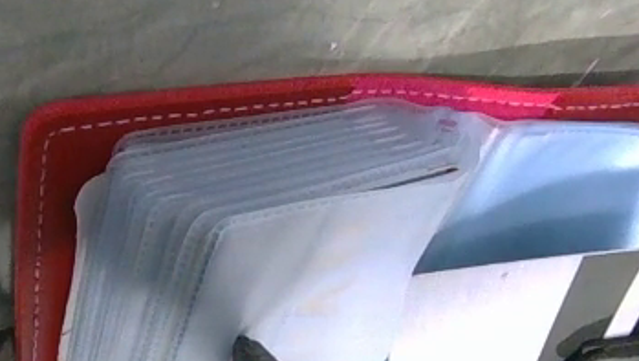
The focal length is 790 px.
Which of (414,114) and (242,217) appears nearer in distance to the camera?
(242,217)

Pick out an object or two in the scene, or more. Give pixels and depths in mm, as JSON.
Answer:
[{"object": "pale credit card", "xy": [480, 352], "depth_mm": 198}, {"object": "light blue pocket", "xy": [588, 182], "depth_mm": 175}]

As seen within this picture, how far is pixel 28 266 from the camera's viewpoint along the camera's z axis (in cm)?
12.9

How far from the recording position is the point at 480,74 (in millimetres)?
163

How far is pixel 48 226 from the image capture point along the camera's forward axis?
0.125 metres

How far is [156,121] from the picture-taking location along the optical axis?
0.122 m

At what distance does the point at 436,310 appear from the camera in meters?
0.184

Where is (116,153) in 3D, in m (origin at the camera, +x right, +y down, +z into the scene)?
(-0.031, -0.004, 0.120)

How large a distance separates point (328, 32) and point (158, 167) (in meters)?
0.037

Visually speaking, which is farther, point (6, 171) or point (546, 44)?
point (546, 44)

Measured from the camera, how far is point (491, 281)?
0.596 ft

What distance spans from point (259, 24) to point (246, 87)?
0.011 meters

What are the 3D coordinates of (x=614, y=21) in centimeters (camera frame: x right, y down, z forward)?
(5.6, -3.1, 17.3)

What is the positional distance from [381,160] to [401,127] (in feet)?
0.034

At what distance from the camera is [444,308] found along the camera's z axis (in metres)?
0.185

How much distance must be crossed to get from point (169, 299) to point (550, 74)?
0.094 metres

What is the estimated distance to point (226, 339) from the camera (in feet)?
0.462
